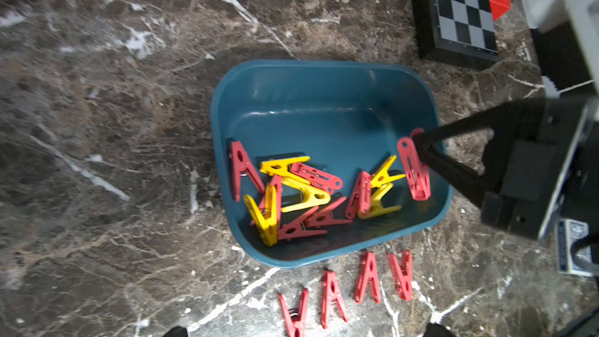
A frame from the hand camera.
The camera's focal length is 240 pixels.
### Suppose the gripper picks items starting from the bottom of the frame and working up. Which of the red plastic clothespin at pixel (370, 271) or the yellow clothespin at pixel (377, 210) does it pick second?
the yellow clothespin

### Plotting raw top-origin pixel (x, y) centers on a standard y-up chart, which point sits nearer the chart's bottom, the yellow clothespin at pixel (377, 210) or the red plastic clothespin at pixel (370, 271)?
the yellow clothespin

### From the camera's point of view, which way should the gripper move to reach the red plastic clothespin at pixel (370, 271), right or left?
right

